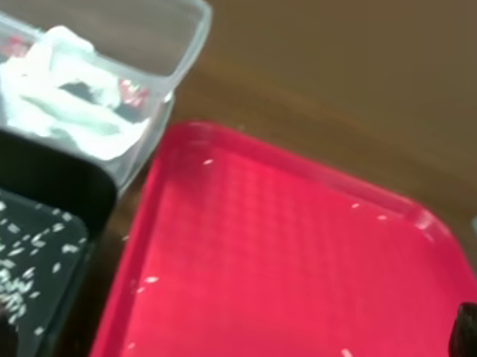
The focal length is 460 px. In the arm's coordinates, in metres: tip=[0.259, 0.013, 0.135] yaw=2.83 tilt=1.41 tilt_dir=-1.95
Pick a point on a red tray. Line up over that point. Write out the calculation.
Red tray: at (289, 278)
Spot straight below the gripper: below the picture
Gap right in the picture ~ 0.107 m
Gap up in the picture ~ 0.165 m
Picture right, in the arm's axes = (cos(yaw), sin(yaw)) = (cos(2.83), sin(2.83)) = (-0.952, 0.307)
Picture up, in the arm's axes = (-sin(yaw), cos(yaw)) = (-0.307, -0.952)
Move = gap right * picture right + gap up * picture up = 0.107 * (-0.952, 0.307) + 0.165 * (-0.307, -0.952) = (-0.153, -0.124) m
New position = tip + move = (0.259, 0.013) + (-0.153, -0.124) = (0.106, -0.111) m
Length of the move = sqrt((-0.153)**2 + (-0.124)**2) = 0.197 m
Lined up already (within 0.02 m)? 0.197 >= 0.02, so no
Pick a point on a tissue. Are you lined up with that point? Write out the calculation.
Tissue: at (65, 86)
Spot straight below the gripper: below the picture
Gap right in the picture ~ -0.093 m
Gap up in the picture ~ 0.269 m
Picture right, in the arm's axes = (cos(yaw), sin(yaw)) = (cos(2.83), sin(2.83)) = (-0.952, 0.307)
Picture up, in the arm's axes = (-sin(yaw), cos(yaw)) = (-0.307, -0.952)
Move = gap right * picture right + gap up * picture up = -0.093 * (-0.952, 0.307) + 0.269 * (-0.307, -0.952) = (0.006, -0.285) m
New position = tip + move = (0.259, 0.013) + (0.006, -0.285) = (0.265, -0.272) m
Length of the move = sqrt(0.006**2 + (-0.285)**2) = 0.285 m
Lined up (within 0.02 m)? 0.285 >= 0.02, so no
